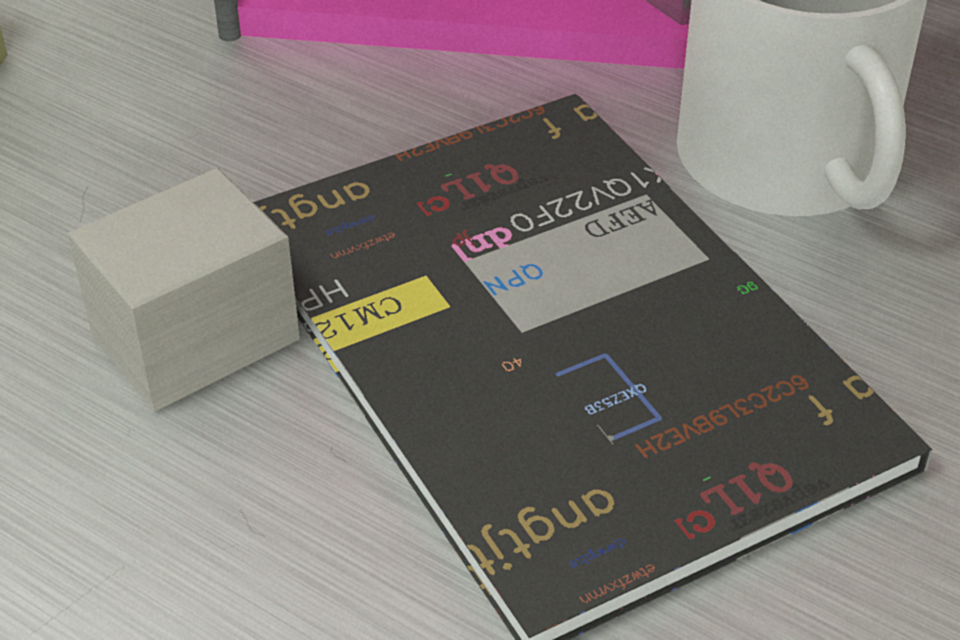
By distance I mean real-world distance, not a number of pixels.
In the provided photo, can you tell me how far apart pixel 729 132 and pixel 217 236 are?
19.9 cm

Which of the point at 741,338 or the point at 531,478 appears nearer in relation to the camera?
the point at 531,478

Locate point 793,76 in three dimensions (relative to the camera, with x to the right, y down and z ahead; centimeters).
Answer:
(11.2, -8.7, 57.4)

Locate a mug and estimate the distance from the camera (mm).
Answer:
(797, 101), 581 mm

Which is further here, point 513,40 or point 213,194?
point 513,40

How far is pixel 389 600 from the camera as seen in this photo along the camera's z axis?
1.604 ft

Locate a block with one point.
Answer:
(186,287)

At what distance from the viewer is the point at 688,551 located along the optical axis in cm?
48.8

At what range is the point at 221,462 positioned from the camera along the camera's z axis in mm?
529

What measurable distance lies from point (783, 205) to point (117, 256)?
0.25 m

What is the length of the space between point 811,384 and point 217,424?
20.0 cm

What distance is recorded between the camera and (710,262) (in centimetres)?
58.2

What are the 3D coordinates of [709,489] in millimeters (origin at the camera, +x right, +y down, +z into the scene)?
(72, 53, 505)

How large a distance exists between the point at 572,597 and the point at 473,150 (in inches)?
8.49

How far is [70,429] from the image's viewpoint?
53.9cm

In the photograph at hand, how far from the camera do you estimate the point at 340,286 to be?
22.56 inches

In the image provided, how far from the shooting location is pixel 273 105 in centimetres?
66.9

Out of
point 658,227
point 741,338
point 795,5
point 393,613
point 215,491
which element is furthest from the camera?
point 795,5

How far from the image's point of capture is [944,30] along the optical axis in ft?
2.32
